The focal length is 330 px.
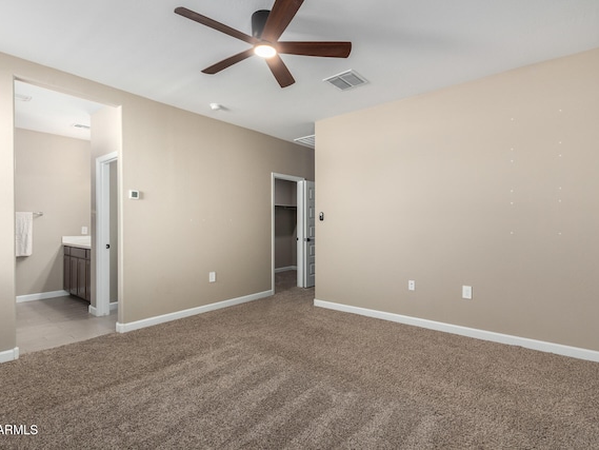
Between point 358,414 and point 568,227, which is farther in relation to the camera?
point 568,227

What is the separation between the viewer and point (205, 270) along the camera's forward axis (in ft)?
14.6

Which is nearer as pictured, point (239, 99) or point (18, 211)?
point (239, 99)

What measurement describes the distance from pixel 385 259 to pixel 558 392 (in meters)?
2.04

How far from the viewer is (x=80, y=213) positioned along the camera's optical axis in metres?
5.70

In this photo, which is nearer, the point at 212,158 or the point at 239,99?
the point at 239,99

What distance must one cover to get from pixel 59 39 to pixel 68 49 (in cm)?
14

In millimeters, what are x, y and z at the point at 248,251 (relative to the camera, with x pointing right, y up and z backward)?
(-774, -403, -5056)

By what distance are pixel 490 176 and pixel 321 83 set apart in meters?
1.94

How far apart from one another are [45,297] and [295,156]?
470 cm

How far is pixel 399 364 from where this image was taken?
2.77 metres

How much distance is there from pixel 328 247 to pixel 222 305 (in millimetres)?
1697

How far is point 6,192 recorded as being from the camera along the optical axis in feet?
9.35

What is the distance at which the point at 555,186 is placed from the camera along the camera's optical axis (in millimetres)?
2929

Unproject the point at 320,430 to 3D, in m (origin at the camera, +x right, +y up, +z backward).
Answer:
(0.12, -1.17, -1.88)

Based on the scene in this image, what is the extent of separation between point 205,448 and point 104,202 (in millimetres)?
3628

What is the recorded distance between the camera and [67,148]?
558cm

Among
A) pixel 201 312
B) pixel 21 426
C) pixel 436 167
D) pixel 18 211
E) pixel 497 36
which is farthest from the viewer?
pixel 18 211

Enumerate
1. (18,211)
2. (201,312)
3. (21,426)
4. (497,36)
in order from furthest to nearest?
(18,211) > (201,312) > (497,36) > (21,426)

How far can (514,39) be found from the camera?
261 centimetres

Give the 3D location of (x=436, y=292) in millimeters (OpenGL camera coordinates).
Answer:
(1512, -743, -3632)

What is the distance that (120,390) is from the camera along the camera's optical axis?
2.34 metres

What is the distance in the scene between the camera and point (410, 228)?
12.6 feet
